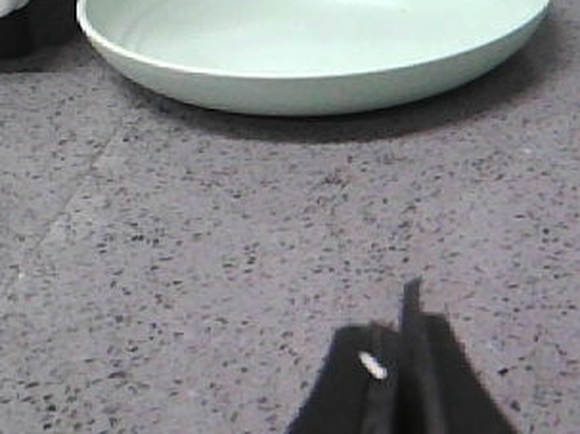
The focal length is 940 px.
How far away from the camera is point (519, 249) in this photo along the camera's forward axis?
10.44 inches

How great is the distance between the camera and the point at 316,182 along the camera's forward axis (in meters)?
0.307

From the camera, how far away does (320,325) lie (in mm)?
246

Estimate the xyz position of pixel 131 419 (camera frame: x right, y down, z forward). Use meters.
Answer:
(-0.036, 0.046, 0.225)

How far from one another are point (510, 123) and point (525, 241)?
7.5 centimetres

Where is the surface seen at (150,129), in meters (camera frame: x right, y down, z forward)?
(-0.051, -0.032, 0.350)

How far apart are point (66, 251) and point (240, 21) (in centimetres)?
17.3

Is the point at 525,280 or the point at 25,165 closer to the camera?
the point at 525,280

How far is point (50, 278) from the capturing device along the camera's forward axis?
27.6 centimetres

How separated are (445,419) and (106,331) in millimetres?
176

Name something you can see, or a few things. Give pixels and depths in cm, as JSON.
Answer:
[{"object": "pale green plate", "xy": [320, 10], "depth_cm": 42.8}]

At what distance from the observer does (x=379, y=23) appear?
16.12 inches

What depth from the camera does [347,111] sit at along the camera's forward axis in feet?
1.079

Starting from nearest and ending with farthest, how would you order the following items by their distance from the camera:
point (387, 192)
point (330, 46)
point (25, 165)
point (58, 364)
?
point (58, 364) → point (387, 192) → point (25, 165) → point (330, 46)

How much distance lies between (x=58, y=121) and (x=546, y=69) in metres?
0.189

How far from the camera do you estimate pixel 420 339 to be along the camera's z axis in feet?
0.350

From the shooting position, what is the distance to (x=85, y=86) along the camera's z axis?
38.6 cm

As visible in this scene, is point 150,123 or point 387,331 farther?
point 150,123
